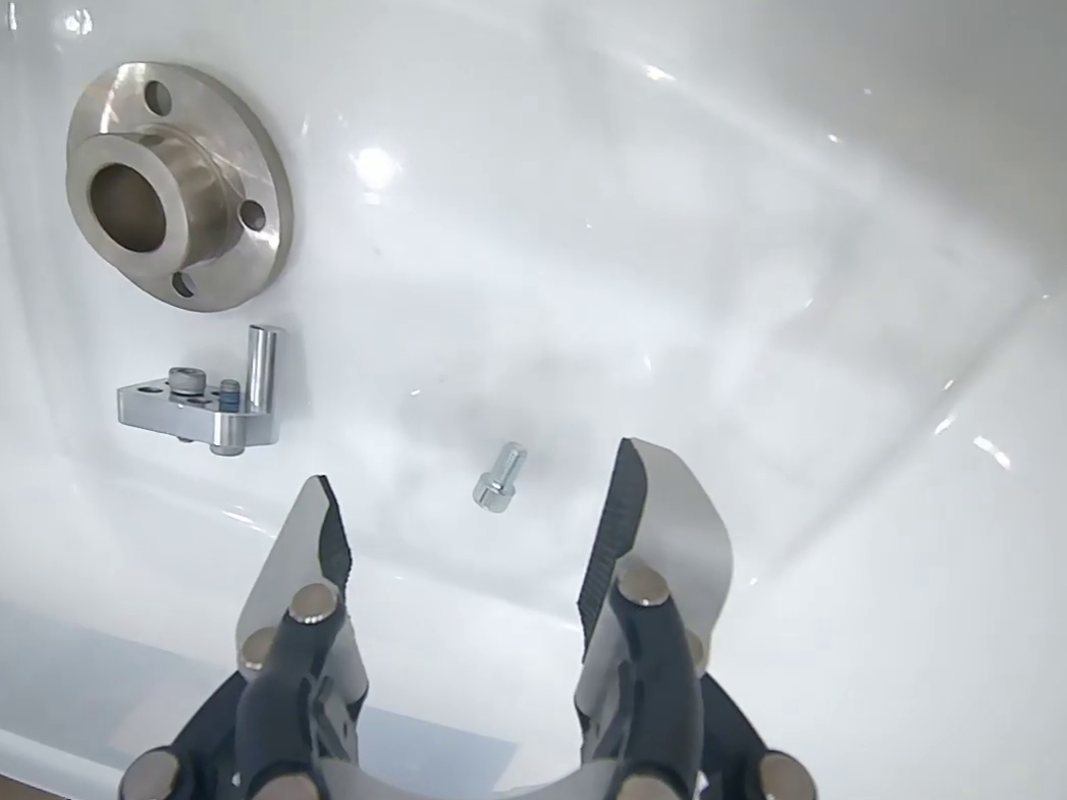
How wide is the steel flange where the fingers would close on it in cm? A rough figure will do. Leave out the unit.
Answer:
6
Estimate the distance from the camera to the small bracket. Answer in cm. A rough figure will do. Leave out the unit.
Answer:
15
